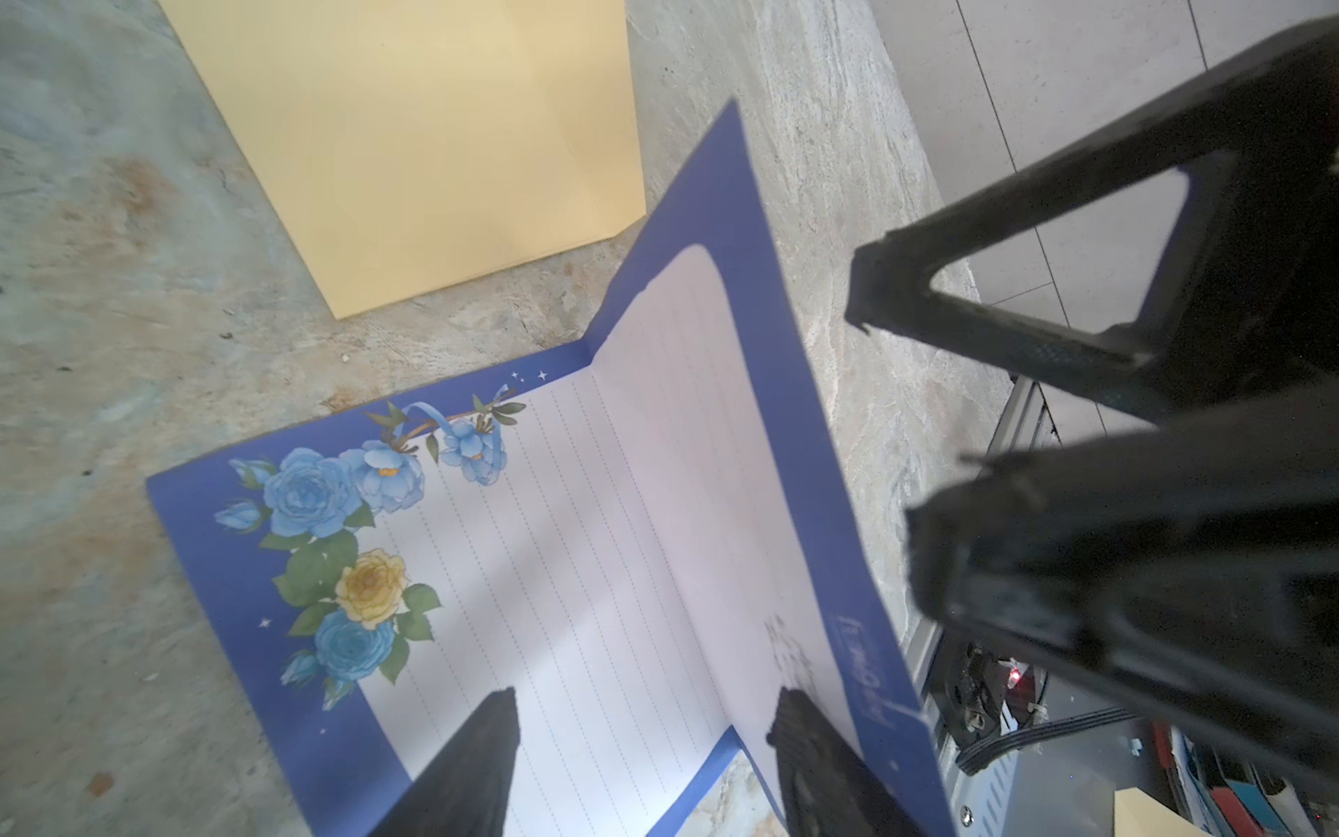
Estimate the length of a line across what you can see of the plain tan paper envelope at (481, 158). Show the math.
Physical span ≈ 14.4 cm
Opposite edges: (247, 158), (639, 158)
Apparent span = 639 - 247 = 392 px
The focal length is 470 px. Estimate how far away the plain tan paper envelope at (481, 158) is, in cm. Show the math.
Distance = focal length · physical span / apparent span = 470 · 14.4 / 392 = 17.3 cm
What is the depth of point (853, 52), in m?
0.384
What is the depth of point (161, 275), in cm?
11.3
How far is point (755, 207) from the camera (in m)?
0.073
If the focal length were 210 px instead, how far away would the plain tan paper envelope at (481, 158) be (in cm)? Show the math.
Distance = focal length · physical span / apparent span = 210 · 14.4 / 392 = 7.7 cm
